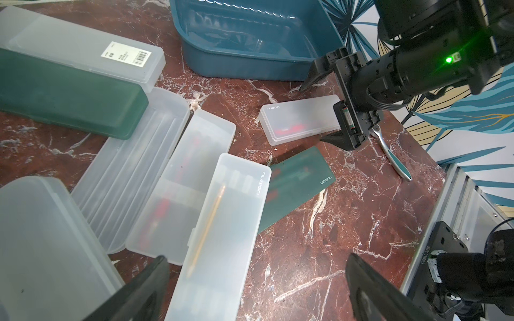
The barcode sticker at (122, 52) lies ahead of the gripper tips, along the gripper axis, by 23.4 cm.
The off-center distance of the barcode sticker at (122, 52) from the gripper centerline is 19.4 cm to the left.
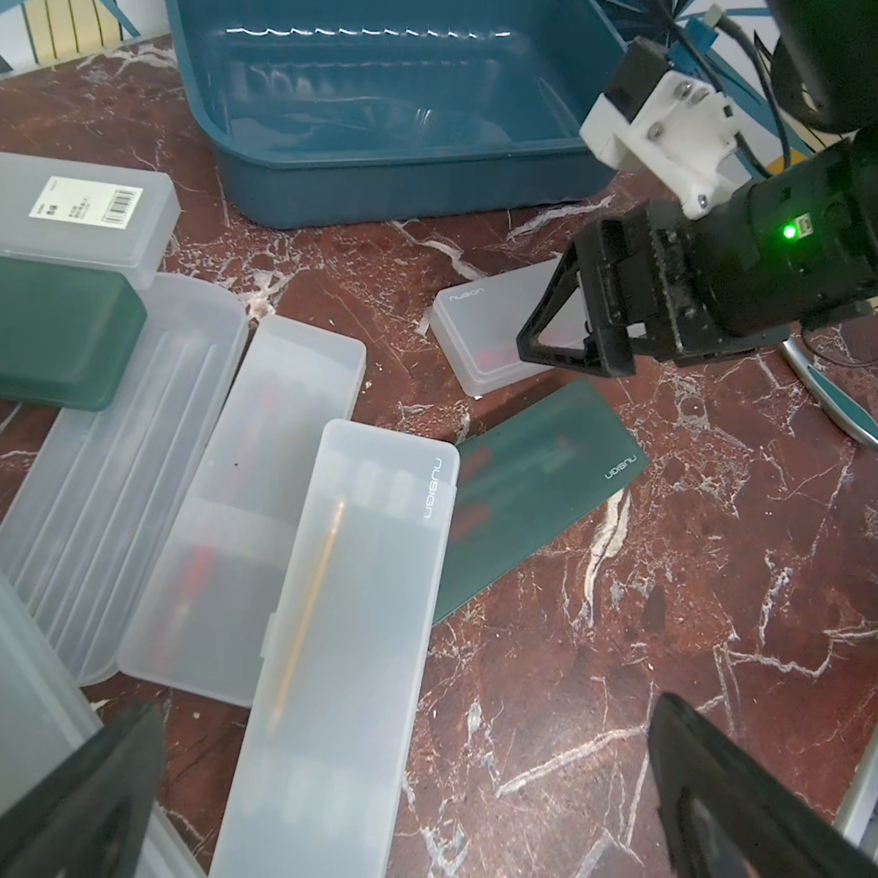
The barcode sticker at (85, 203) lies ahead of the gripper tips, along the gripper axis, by 25.6 cm.
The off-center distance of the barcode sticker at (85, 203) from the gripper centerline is 18.9 cm to the left.
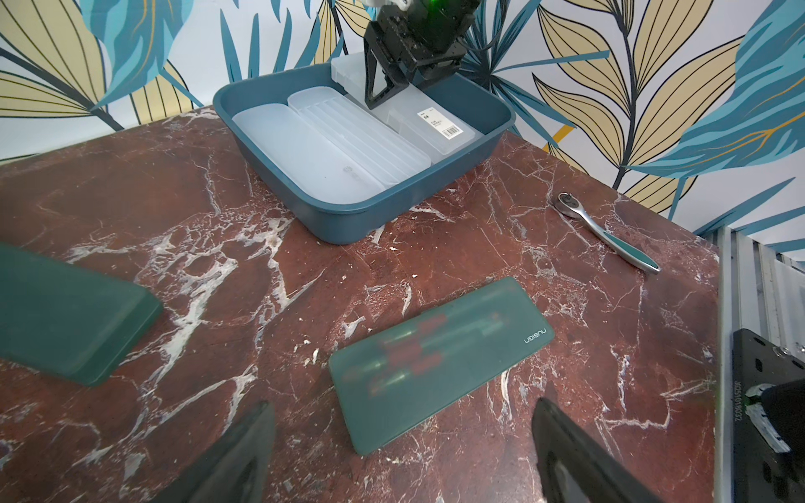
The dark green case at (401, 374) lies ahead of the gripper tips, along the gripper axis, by 9.4 cm.
